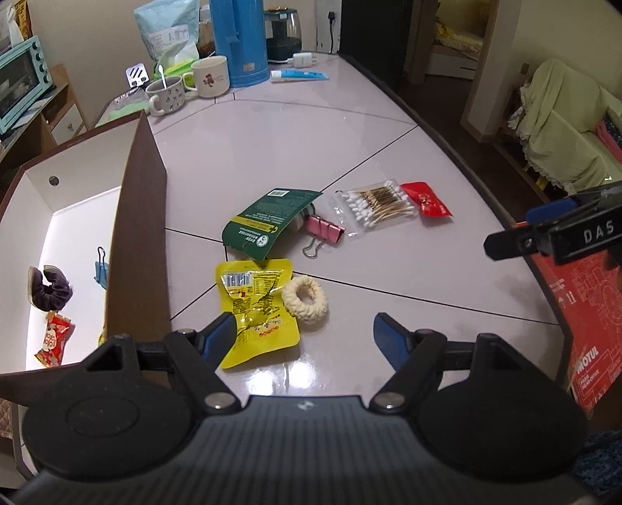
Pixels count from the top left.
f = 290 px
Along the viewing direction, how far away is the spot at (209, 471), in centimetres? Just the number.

3.7

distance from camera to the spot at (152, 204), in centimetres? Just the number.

30.3

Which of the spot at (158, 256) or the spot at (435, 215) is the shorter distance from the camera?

spot at (158, 256)

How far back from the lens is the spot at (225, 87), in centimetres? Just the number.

56.4

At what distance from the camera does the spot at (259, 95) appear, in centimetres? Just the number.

56.5

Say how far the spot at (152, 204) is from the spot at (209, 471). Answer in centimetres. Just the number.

32.4

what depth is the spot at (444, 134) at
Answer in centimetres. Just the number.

182.7

